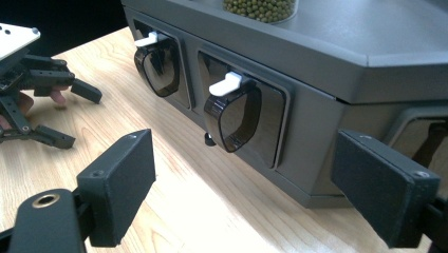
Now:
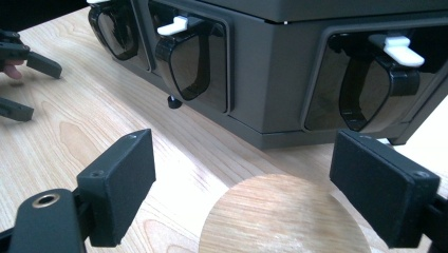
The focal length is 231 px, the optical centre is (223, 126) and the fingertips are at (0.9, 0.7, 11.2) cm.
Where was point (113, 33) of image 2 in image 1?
[154, 66]
